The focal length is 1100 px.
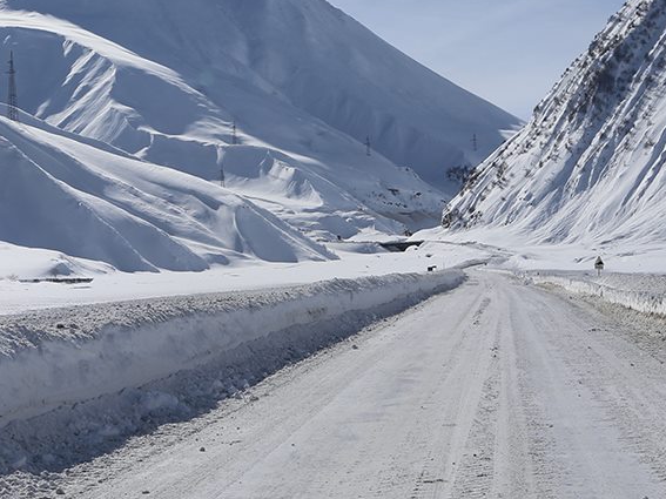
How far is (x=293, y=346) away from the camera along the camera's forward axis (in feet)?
65.7

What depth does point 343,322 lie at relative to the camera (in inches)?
1061

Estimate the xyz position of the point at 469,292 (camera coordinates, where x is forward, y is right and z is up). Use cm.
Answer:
(4538, 569, -183)

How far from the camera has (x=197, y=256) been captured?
80356 mm

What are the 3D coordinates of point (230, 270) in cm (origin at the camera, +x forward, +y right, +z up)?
(7416, -678, -146)

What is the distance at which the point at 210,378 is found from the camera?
14732 millimetres

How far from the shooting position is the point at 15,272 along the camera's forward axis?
5149 centimetres

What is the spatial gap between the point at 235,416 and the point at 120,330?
2.18m

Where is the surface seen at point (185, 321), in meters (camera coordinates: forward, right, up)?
(15.89, -2.11, -1.04)

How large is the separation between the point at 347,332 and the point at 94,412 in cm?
1343

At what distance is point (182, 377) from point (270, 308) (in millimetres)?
7578

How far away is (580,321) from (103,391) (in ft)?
56.8

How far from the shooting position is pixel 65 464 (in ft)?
29.9

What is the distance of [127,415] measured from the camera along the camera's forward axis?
1148 cm

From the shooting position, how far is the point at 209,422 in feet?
37.9

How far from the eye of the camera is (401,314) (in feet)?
104
